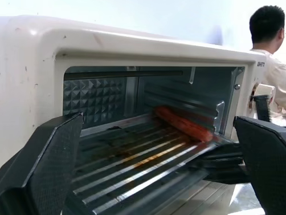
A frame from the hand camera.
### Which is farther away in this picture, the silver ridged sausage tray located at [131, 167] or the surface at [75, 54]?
the silver ridged sausage tray located at [131, 167]

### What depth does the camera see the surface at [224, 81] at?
33.5 cm

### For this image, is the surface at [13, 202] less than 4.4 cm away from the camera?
no

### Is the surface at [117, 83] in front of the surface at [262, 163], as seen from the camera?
no

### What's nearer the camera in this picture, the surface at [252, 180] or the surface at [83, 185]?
the surface at [252, 180]

